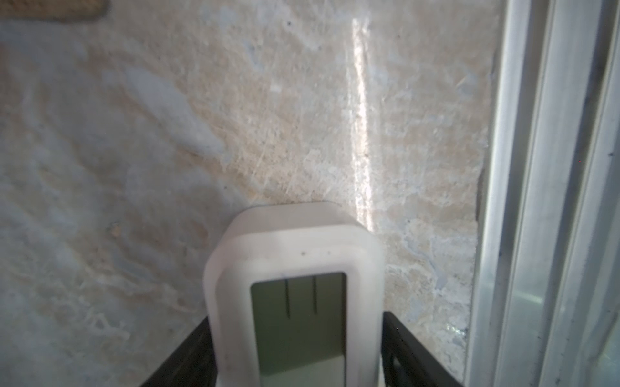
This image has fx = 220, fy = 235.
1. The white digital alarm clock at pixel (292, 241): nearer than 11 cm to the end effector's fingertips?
yep
